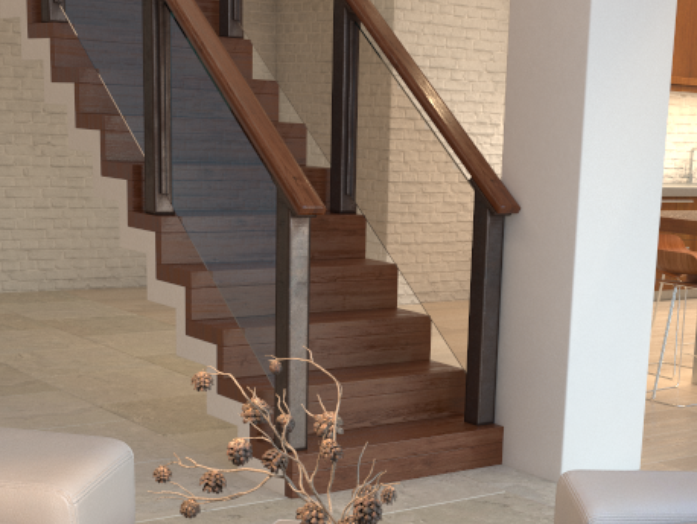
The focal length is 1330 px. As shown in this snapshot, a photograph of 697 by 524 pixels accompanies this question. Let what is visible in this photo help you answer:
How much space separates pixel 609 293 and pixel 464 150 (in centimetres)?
81

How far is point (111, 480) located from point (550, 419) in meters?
2.24

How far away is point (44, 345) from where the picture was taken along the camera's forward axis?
7.77 m

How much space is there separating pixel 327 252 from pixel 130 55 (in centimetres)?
114

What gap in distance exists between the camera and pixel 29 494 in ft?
10.3

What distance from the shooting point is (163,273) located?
5482 millimetres

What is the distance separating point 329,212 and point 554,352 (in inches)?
58.4

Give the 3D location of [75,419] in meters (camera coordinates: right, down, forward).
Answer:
(-1.19, 0.70, 5.92)

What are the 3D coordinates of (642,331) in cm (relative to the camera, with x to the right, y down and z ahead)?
(116, 27, 519)

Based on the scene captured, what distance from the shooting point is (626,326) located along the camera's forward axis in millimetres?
5131

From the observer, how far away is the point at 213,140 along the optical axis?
5185mm

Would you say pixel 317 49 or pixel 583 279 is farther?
pixel 317 49

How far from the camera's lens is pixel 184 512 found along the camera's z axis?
7.04 feet

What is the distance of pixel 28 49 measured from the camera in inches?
255

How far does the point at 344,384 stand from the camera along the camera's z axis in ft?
16.9

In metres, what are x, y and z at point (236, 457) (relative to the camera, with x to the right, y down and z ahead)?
(-0.17, 0.29, 1.97)

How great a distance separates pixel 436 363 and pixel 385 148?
0.94 m

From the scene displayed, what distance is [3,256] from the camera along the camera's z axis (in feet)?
32.2

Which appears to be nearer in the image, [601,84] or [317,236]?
[601,84]

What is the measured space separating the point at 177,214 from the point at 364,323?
86 cm

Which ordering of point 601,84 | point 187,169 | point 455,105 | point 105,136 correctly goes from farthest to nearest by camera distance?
point 455,105
point 105,136
point 187,169
point 601,84

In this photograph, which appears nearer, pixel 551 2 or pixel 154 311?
pixel 551 2

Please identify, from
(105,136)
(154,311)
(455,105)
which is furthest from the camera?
(455,105)
